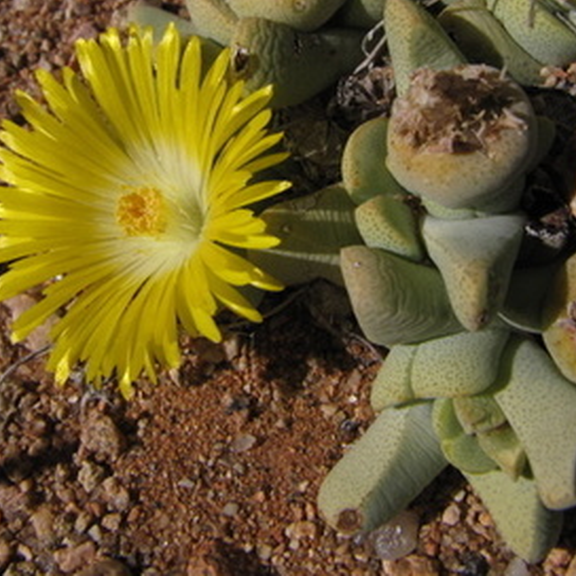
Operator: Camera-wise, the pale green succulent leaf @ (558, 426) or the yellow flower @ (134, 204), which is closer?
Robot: The pale green succulent leaf, by the look of it.
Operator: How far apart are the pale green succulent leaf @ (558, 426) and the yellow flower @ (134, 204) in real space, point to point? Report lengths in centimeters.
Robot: Close to 7.2 cm.
